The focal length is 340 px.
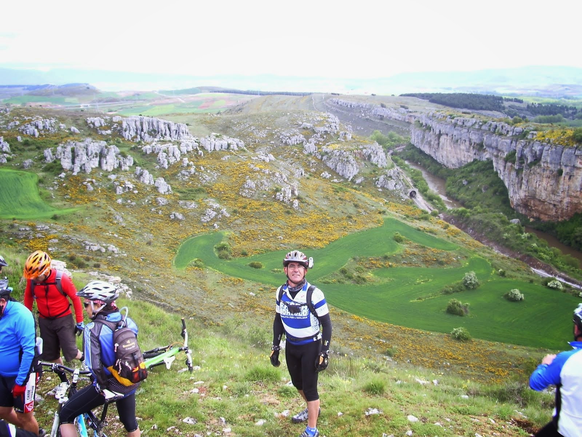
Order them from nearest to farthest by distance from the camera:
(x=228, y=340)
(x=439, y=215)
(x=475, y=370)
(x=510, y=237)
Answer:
1. (x=228, y=340)
2. (x=475, y=370)
3. (x=510, y=237)
4. (x=439, y=215)

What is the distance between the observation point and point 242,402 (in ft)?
26.8

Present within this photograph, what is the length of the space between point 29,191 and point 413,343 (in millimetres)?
39157

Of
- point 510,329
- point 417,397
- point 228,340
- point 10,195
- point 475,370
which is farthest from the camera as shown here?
point 10,195

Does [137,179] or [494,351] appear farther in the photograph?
[137,179]

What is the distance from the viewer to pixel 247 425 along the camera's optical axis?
7.31 m

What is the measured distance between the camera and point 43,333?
25.5ft

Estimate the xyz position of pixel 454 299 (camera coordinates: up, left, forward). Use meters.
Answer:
(-7.42, -15.02, 31.05)

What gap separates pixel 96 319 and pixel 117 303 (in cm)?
1173

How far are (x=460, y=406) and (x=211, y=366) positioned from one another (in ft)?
23.4

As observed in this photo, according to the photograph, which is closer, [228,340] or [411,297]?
[228,340]

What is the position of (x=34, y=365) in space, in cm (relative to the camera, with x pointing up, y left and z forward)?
(-246, 431, 568)

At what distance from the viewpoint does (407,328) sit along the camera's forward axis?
26.3 m

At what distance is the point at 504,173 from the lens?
2677 inches

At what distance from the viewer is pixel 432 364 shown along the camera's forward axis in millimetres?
21969

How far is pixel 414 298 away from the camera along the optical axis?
31.2 m

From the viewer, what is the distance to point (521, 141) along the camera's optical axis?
6350cm

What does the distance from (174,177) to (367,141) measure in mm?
47529

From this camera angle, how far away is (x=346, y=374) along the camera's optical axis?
11383mm

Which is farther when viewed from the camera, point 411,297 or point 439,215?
point 439,215

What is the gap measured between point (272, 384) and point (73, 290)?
5.56m

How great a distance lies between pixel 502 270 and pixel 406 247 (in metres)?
10.4

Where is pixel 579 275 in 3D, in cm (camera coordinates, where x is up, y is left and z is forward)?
(-723, -3637, 4253)
